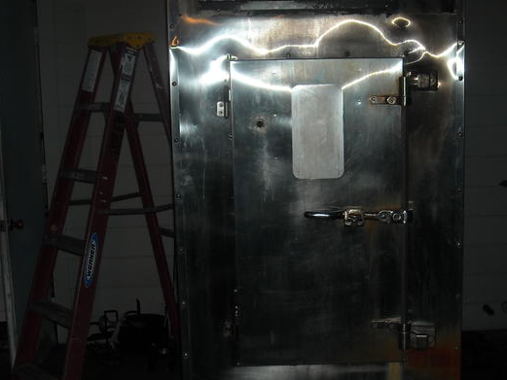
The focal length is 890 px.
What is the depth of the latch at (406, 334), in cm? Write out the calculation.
Endpoints: (372, 326), (435, 335)
Actual span ≈ 20.6 cm
Apparent span = √((435 − 372)² + (335 − 326)²) = 64 px
Distance = focal length × actual span ÷ apparent span = 890 × 20.6 ÷ 64 = 286.5 cm
